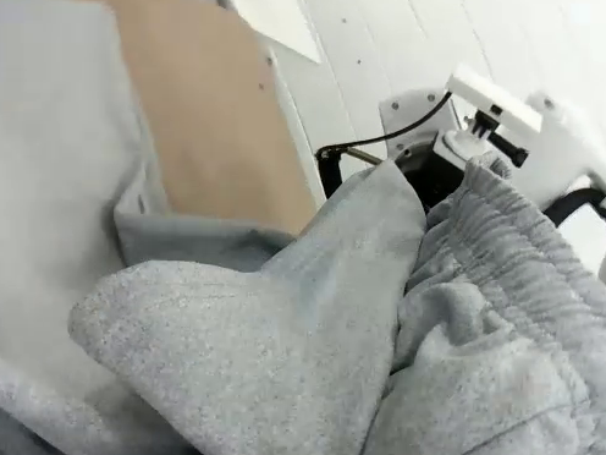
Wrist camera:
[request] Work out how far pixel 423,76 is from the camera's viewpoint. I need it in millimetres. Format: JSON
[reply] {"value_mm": 1519}
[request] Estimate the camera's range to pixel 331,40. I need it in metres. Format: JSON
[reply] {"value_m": 1.540}
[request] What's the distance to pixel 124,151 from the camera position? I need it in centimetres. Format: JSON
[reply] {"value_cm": 34.5}
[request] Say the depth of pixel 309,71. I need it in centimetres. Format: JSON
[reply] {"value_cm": 157.8}
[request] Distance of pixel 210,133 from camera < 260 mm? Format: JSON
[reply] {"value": false}
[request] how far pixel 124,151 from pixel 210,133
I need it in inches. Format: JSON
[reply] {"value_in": 6.2}
